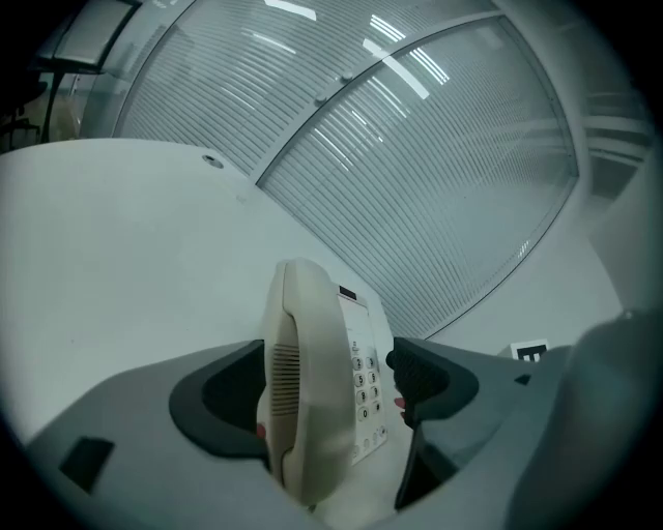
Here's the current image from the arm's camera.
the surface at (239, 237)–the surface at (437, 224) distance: 61 cm
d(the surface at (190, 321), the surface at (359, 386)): 18 cm
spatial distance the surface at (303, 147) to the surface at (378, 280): 54 cm
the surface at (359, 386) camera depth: 15 cm
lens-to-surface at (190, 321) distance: 11 cm
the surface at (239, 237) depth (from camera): 24 cm
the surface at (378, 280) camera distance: 61 cm
